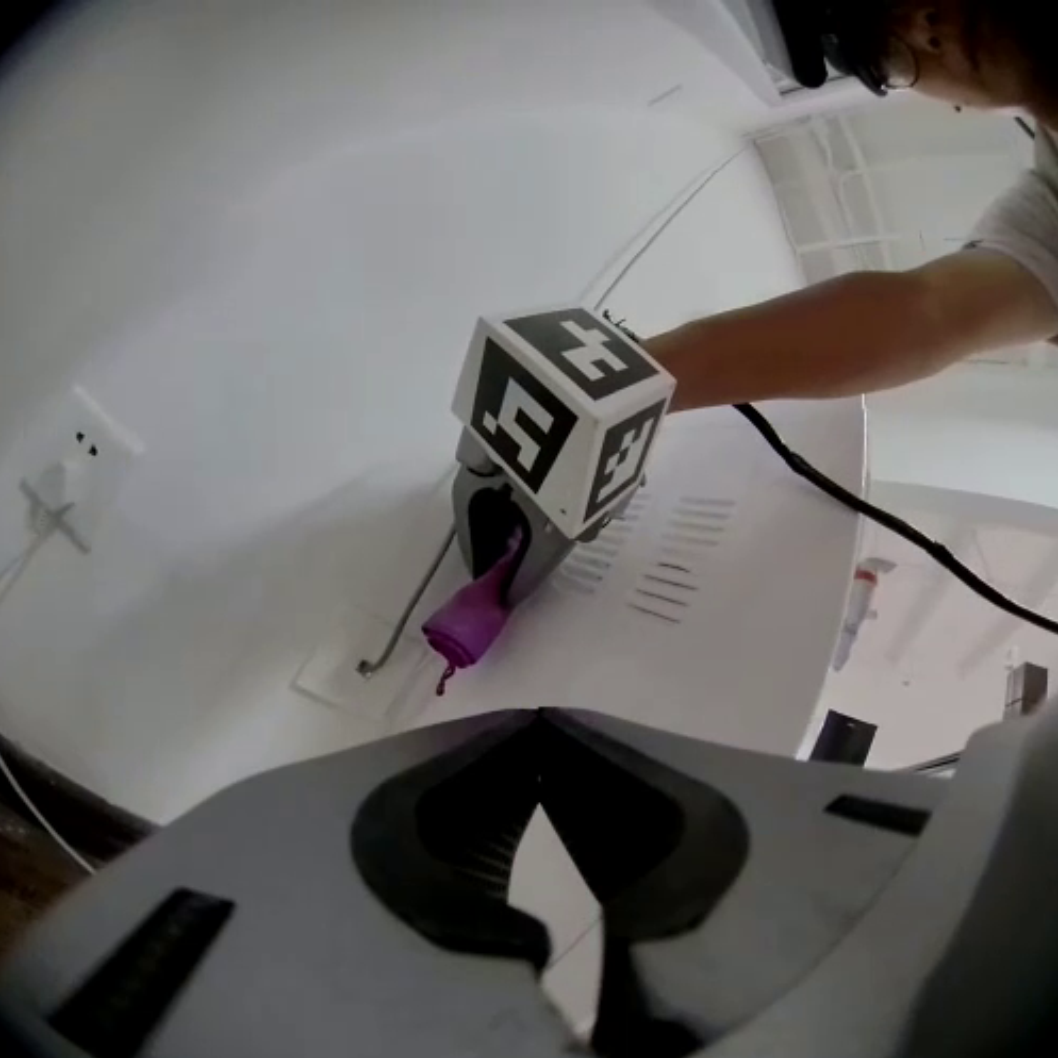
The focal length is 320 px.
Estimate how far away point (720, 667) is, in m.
0.174
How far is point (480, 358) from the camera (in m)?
0.124
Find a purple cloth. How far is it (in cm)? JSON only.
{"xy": [465, 626], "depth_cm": 22.0}
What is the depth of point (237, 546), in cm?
19.1
